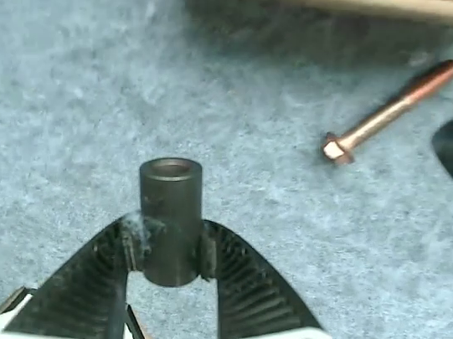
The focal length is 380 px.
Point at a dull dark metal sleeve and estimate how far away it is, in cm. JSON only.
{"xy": [171, 181], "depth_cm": 9.7}
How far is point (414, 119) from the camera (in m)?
0.198
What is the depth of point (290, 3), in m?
0.181
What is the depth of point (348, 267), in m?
0.231
